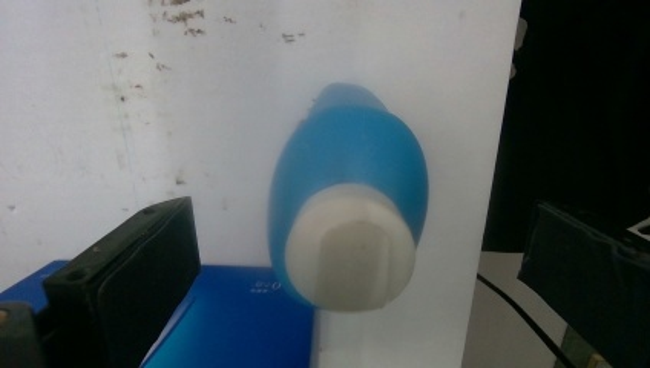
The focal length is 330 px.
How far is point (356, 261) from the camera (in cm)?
7.8
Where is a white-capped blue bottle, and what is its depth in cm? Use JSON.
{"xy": [350, 183], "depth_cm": 8.9}
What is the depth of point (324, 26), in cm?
23.7
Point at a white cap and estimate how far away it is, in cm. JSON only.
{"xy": [350, 244], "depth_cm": 7.7}
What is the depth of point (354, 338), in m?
0.317
